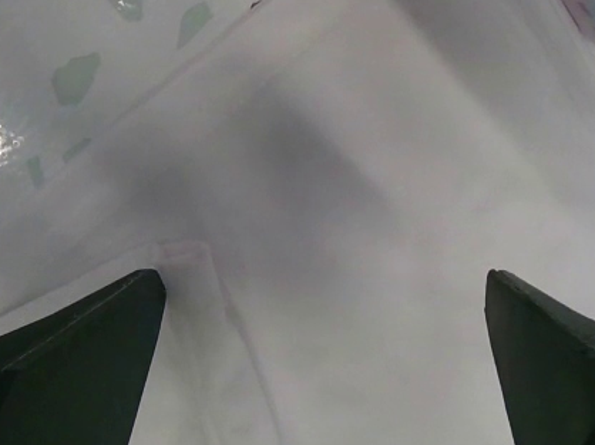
what's the forward distance to the white cloth located at [402, 131] from the fingertips along the gripper's axis
=> 6.0 cm
Does the extended centerline of the gripper come within 1.4 cm of the white cloth located at [402, 131]? (yes/no)
=> no
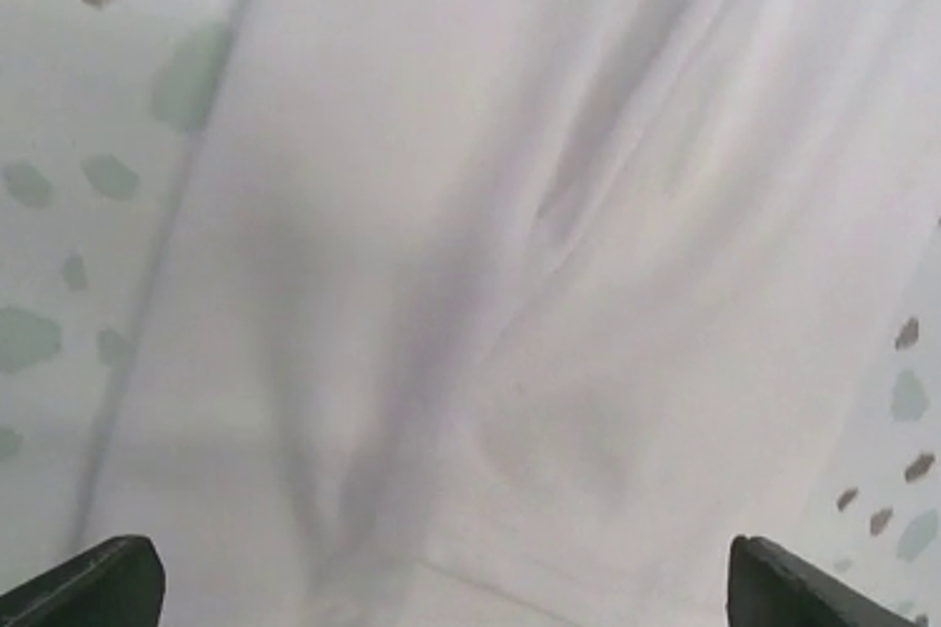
what's the forward distance to the white cloth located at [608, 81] from the fingertips along the gripper's axis
=> 14.1 cm
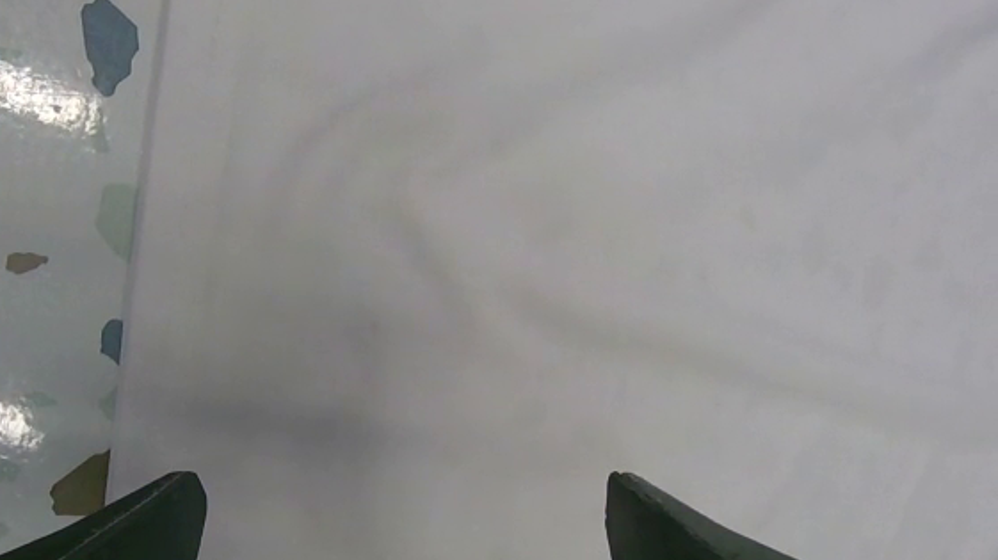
what's the forward distance to the white cloth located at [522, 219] from the fingertips along the gripper's axis
=> 9.7 cm
